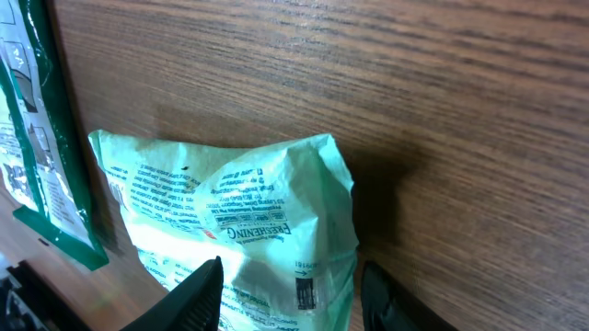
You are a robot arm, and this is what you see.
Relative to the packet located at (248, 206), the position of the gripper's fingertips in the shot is lower.
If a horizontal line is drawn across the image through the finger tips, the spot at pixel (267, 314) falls below it.
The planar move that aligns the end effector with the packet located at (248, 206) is 1 cm left and 3 cm up.
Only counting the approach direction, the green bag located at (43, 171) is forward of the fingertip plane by 12 cm.
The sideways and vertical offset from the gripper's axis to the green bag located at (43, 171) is 18 cm left and 2 cm down.
